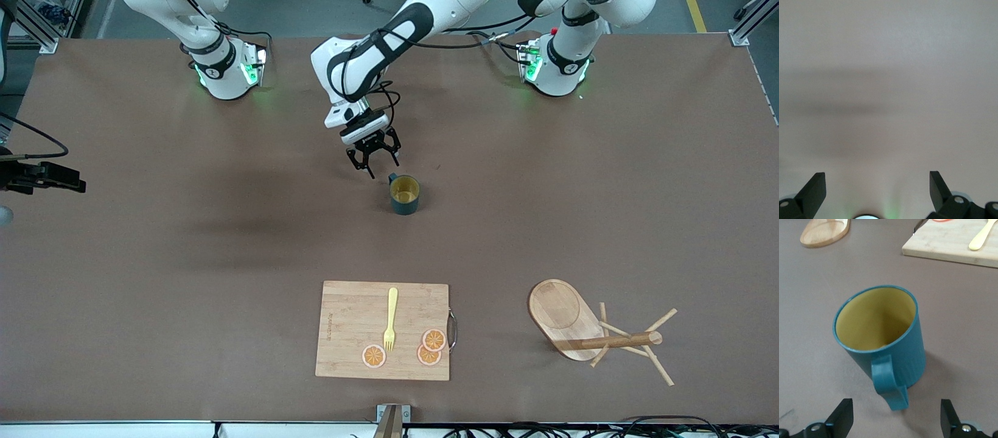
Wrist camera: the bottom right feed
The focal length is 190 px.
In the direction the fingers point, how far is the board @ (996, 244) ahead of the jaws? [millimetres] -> Roughly 203 millimetres
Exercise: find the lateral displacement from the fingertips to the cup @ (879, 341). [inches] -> Left by 1.1 inches
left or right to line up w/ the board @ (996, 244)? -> Right
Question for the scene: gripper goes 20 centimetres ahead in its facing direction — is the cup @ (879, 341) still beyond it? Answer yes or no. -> No
